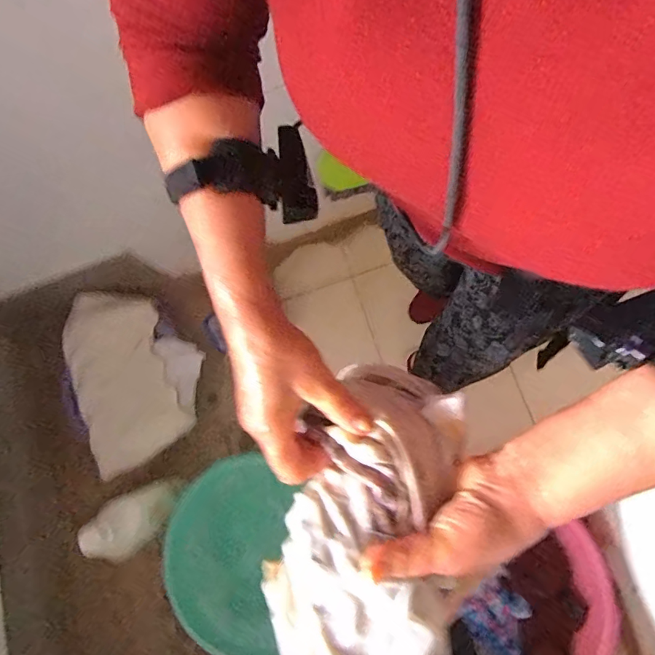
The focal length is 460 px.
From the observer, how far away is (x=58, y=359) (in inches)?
45.56

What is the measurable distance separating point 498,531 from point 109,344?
1.059m

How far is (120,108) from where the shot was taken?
0.834 m

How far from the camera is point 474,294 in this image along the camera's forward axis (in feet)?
2.059

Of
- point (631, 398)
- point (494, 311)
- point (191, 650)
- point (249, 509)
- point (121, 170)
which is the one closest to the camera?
point (631, 398)

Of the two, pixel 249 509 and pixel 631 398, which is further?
pixel 249 509

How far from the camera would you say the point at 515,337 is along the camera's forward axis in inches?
24.01

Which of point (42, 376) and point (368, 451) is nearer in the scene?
point (368, 451)

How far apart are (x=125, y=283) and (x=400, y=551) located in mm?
1037

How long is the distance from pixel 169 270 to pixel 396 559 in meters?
0.995

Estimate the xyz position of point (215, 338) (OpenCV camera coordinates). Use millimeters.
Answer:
(-260, 25, 1072)

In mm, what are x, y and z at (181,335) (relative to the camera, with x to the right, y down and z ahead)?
(-360, 20, 1139)

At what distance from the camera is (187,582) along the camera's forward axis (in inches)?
37.08

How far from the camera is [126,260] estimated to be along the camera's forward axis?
1067 mm

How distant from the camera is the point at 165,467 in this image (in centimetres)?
106.2

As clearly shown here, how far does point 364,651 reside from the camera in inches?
10.50

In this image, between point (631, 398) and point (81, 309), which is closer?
point (631, 398)

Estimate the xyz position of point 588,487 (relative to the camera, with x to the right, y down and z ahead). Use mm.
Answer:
(152, 93, 270)

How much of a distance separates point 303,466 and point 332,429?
3.2 centimetres

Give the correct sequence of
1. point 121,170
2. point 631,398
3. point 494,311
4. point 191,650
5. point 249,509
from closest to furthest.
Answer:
point 631,398 → point 494,311 → point 121,170 → point 249,509 → point 191,650

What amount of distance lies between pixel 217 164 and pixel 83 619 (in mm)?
1217

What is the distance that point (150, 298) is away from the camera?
3.788 ft

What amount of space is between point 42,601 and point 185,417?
51.7 cm
